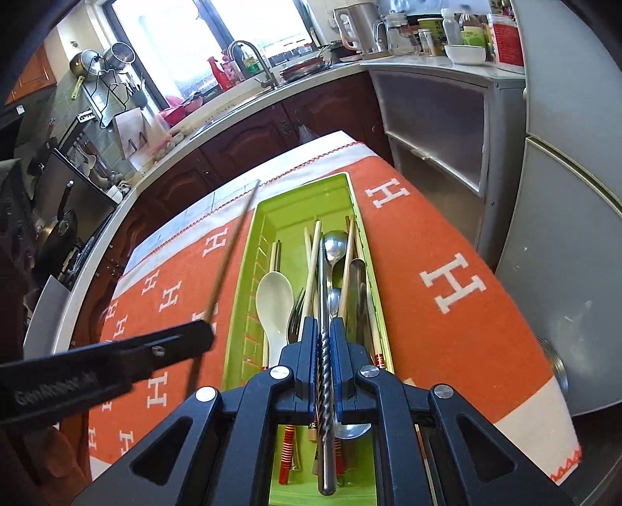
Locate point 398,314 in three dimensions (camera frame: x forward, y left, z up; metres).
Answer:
(0.217, -0.073, -0.047)

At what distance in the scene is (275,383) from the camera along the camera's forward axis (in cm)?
7.2

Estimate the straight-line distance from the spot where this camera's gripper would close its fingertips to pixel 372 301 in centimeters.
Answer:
6.2

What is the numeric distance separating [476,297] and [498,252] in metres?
0.813

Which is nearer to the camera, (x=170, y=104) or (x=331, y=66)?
(x=331, y=66)

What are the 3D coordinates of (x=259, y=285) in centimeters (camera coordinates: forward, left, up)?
(25.0, 6.8, -2.2)

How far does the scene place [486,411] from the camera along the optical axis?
0.129m

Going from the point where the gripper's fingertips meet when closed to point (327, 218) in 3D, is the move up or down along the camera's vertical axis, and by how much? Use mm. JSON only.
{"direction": "up", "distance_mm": 105}

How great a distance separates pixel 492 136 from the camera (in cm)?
42.4

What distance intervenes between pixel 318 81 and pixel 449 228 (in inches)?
42.07

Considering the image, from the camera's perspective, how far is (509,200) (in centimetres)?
57.8

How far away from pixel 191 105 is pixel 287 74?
899mm

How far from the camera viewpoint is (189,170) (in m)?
1.036

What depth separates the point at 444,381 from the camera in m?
0.162

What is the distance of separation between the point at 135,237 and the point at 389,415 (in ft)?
4.221

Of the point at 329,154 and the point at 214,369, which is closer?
the point at 214,369

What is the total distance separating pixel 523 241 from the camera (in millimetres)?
526

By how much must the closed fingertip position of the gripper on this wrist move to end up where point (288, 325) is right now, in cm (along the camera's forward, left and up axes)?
(9.0, 3.4, -2.0)

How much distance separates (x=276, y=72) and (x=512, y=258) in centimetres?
184.3

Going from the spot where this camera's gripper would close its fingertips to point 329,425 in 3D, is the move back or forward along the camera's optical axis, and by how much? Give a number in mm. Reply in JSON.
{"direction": "back", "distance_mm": 49}

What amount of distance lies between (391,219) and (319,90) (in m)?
1.015

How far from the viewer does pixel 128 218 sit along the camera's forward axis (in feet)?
2.901

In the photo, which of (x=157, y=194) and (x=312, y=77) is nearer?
(x=312, y=77)

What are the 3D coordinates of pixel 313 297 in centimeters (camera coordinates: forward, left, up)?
(16.3, 0.7, -2.2)

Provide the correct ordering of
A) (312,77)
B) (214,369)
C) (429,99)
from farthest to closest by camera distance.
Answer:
(312,77) > (429,99) > (214,369)

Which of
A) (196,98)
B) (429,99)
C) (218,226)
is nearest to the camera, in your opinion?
(218,226)

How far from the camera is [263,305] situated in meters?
0.244
